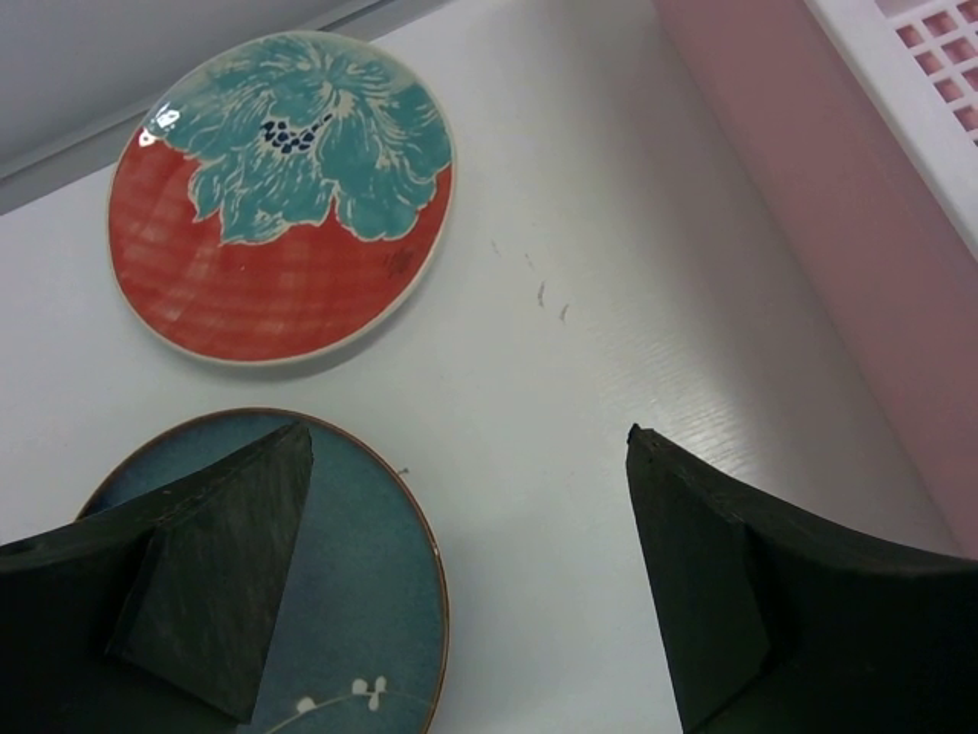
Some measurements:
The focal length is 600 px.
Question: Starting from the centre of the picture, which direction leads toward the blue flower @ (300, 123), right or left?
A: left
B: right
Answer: A

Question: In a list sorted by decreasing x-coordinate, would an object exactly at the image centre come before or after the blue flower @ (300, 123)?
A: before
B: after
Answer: A

